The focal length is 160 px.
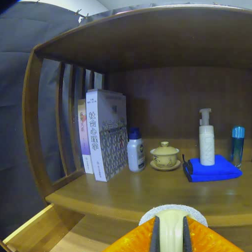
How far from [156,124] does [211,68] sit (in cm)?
28.8

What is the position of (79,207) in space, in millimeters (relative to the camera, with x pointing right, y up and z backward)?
(-102, -171, -271)

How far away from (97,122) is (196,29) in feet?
1.012

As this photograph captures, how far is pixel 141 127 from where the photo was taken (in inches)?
21.98

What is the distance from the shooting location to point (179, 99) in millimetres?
504

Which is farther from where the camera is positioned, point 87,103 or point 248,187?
point 87,103

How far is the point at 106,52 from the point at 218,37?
0.261m

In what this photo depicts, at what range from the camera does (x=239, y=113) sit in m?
0.429

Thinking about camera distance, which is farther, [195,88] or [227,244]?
[195,88]

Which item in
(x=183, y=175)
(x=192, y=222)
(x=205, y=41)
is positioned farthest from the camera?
(x=183, y=175)

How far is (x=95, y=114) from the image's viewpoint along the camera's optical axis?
37.7 cm

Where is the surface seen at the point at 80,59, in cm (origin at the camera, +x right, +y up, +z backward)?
(-13.6, 21.0, -40.4)

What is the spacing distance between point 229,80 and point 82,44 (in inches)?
17.62

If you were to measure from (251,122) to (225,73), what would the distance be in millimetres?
209

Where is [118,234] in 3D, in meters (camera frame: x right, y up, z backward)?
(-0.037, -0.283, -0.303)

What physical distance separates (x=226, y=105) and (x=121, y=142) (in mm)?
356

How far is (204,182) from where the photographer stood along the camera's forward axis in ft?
1.042

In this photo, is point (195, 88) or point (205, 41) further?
point (195, 88)

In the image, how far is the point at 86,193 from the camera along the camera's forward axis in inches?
12.85

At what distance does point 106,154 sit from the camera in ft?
1.321

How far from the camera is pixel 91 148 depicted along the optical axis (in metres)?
0.390

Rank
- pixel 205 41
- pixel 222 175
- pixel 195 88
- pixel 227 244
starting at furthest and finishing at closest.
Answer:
pixel 195 88
pixel 222 175
pixel 205 41
pixel 227 244

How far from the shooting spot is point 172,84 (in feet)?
1.669
